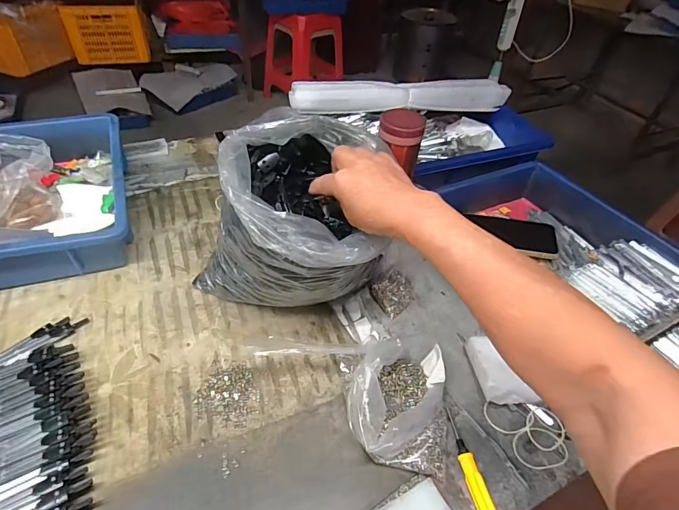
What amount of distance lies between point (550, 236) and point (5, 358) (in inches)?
28.79

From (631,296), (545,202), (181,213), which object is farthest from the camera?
(545,202)

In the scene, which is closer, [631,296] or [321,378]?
[321,378]

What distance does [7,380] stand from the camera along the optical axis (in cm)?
39.5

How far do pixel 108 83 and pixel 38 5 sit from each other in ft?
1.301

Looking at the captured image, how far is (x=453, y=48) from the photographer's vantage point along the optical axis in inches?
91.77

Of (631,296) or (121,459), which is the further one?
(631,296)

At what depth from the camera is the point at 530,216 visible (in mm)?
686

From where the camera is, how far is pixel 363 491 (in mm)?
375

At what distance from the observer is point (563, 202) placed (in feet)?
2.172

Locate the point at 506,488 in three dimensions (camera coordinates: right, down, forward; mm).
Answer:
(161, 226, 384)

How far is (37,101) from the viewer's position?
1880mm

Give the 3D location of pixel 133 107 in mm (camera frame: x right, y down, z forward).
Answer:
(-950, -677, 1822)

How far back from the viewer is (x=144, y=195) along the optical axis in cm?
64.4

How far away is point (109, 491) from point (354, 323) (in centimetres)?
30.4

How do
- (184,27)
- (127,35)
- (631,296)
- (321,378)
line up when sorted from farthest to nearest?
(184,27) > (127,35) > (631,296) > (321,378)

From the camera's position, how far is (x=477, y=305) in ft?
0.976

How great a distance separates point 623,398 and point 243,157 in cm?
33.6

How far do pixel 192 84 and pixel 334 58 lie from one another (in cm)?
71.9

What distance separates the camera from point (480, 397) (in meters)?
0.450

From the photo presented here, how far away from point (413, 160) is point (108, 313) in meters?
0.443

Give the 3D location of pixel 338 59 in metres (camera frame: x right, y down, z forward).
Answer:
(-0.007, -0.985, 2.020)

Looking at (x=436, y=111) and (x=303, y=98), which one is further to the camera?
(x=436, y=111)
